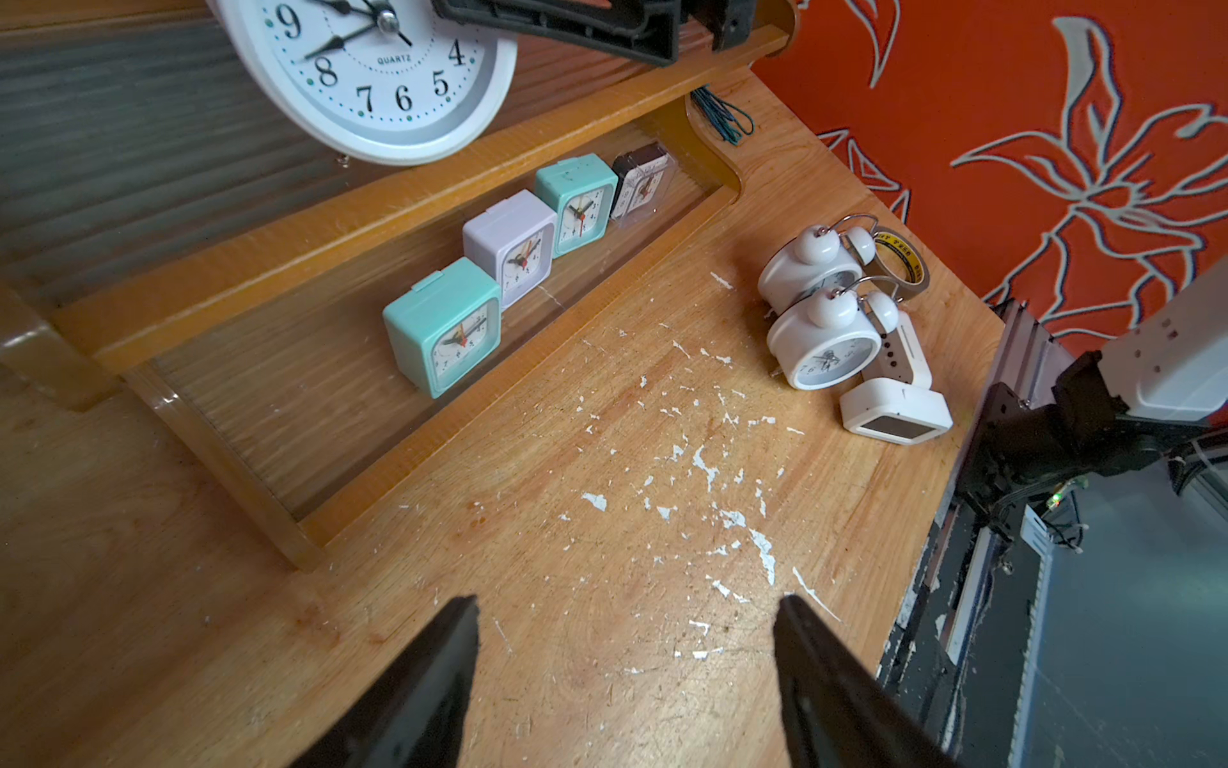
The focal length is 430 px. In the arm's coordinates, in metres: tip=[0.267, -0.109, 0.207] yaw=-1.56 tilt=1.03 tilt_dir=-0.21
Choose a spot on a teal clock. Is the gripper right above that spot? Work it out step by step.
Teal clock: pixel (441, 321)
Going straight down, the gripper lands at: (512, 628)
Offset right in the image ≈ -0.065 m
Offset up in the image ≈ 0.136 m
Image right, in the arm's axes = (cos(yaw), sin(yaw)) = (cos(-1.56), sin(-1.56)) = (0.011, -1.000)
Image up, in the arm's axes = (-sin(yaw), cos(yaw)) = (1.000, 0.011)
Move = offset right · image right + offset up · image up = -0.065 · (0.011, -1.000) + 0.136 · (1.000, 0.011) = (0.135, 0.066) m
Target = tip + move = (0.267, -0.109) + (0.135, 0.066) = (0.402, -0.043) m
Distance to move = √(0.135² + 0.066²) = 0.150 m
Lined up (within 0.02 m)? 0.150 ≥ 0.02, so no
